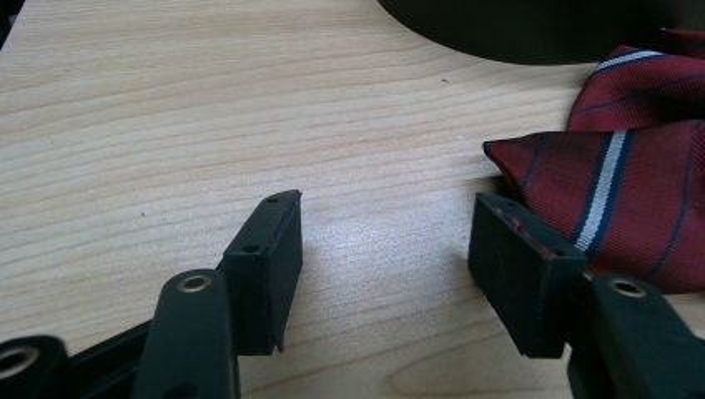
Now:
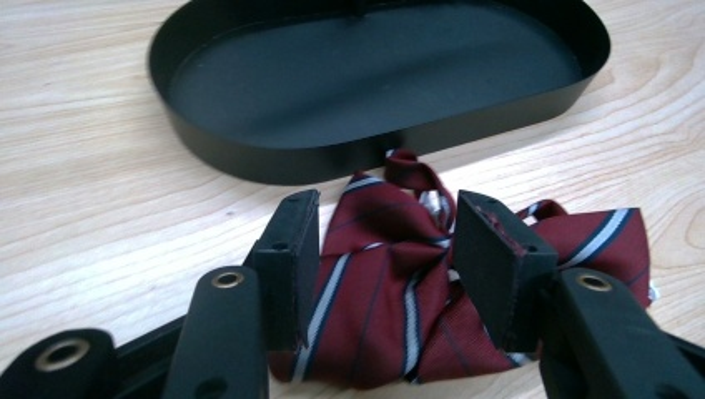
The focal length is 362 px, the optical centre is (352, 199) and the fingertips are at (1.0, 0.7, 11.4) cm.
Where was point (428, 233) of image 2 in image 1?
out of view
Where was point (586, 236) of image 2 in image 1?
out of view
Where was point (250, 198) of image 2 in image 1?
[467, 69]
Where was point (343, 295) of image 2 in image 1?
[631, 174]
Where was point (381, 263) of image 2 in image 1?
[685, 137]
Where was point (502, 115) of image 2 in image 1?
out of view
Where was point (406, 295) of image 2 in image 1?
out of view
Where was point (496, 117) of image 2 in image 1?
out of view
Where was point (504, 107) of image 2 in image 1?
out of view
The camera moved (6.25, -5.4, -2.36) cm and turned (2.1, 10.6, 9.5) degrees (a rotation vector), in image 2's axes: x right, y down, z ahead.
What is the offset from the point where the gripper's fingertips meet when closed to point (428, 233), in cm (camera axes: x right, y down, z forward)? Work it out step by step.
Match in image 1: out of view, so can't triangulate
Estimated depth ≈ 15.1 cm
Right of the camera = (x - centre x) · depth / focal length = (428 - 352) · 15.1 / 362 = 3.2 cm
Down from the camera = (y - centre y) · depth / focal length = (233 - 199) · 15.1 / 362 = 1.4 cm
From the fingertips = (right, down, depth) - fingertips = (3.2, 1.4, 15.1) - (1.0, 0.7, 11.4) = (2.2, 0.7, 3.7) cm
Would the fingertips close on that exact spot? no
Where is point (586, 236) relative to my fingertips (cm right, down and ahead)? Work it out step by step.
Match in image 1: out of view, so can't triangulate
Estimated depth ≈ 12.8 cm
Right of the camera = (x - centre x) · depth / focal length = (586 - 352) · 12.8 / 362 = 8.3 cm
Down from the camera = (y - centre y) · depth / focal length = (236 - 199) · 12.8 / 362 = 1.3 cm
From the fingertips = (right, down, depth) - fingertips = (8.3, 1.3, 12.8) - (1.0, 0.7, 11.4) = (7.3, 0.6, 1.4) cm
Would the fingertips close on that exact spot? no
